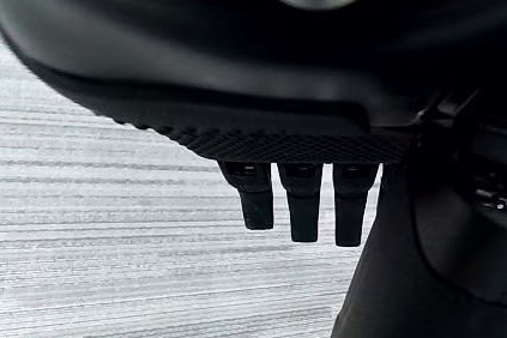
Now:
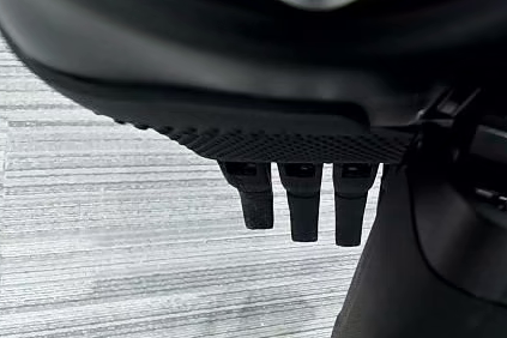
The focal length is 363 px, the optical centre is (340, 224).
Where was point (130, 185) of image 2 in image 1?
[65, 242]
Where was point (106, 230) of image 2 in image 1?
[34, 290]
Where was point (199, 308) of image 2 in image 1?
out of view
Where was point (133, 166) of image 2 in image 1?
[71, 221]
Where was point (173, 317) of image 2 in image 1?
out of view
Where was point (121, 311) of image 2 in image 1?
out of view
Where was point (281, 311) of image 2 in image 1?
out of view
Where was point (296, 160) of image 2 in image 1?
on the gripper
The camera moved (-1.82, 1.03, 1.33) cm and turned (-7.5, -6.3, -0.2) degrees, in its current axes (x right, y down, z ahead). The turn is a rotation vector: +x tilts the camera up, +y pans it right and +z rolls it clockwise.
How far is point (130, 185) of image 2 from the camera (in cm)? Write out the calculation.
Match in image 1: (65, 242)
Lens distortion: small
Corrected for the turn = (65, 242) rotated by (7.5, 6.3, 0.2) degrees = (123, 194)
Shift in y = 194 − 185 = 9 px, too small to triangulate
Depth by eye ≈ 54.3 cm
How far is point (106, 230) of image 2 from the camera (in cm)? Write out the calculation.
Match in image 1: (34, 290)
Lens distortion: small
Corrected for the turn = (34, 290) rotated by (7.5, 6.3, 0.2) degrees = (100, 238)
Shift in y = 238 − 230 = 8 px, too small to triangulate
Depth by eye ≈ 52.4 cm
